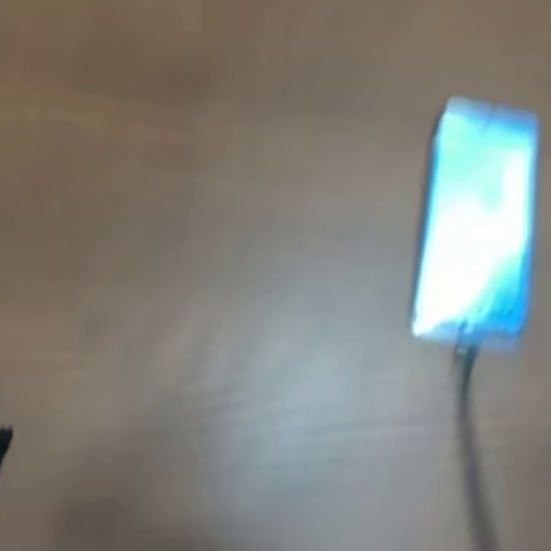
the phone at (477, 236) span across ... 7.8 cm
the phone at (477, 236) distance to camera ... 46.3 cm
